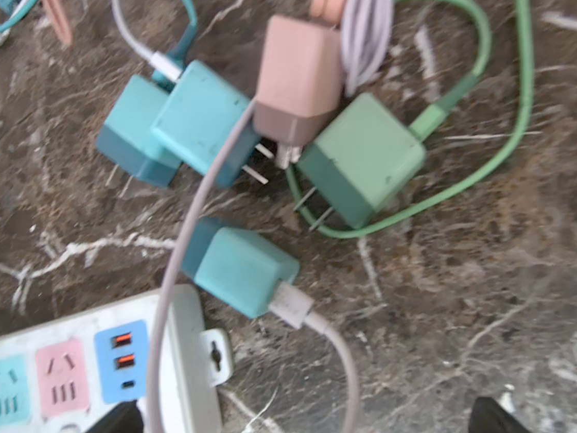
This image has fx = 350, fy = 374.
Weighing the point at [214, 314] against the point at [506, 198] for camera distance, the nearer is the point at [506, 198].
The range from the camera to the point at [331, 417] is 169mm.
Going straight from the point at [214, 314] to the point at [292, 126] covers 107mm.
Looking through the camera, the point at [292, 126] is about 152mm away.
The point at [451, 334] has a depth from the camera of 155mm.
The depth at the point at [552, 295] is 144mm.
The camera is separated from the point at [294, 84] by 146mm.
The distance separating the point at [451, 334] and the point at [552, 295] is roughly 45mm.
